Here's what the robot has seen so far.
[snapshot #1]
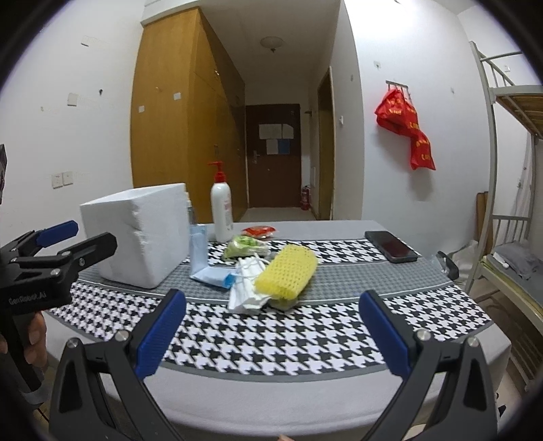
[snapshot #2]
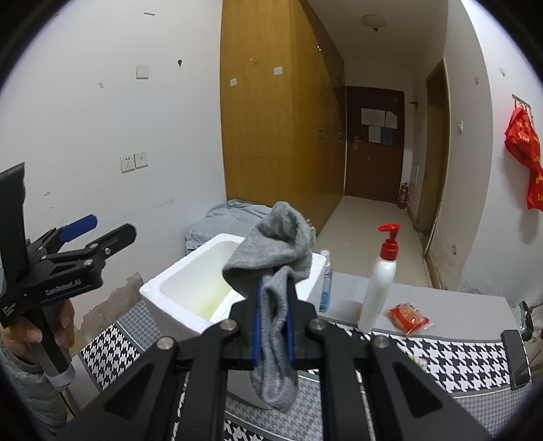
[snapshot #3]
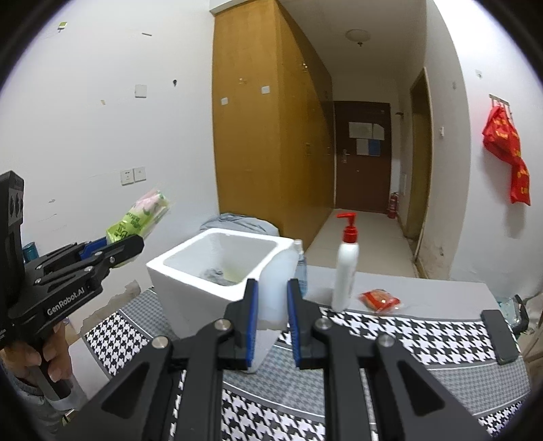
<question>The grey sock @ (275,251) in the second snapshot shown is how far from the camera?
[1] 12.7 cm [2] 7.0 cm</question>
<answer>1</answer>
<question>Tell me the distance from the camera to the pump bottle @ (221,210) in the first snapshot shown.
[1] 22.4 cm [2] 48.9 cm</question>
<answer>2</answer>
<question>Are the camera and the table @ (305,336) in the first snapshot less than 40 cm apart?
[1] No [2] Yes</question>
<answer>2</answer>
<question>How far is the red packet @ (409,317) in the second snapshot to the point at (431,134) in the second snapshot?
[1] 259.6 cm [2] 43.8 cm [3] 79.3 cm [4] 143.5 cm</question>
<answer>1</answer>
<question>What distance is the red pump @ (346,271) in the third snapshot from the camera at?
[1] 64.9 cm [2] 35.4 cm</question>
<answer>2</answer>
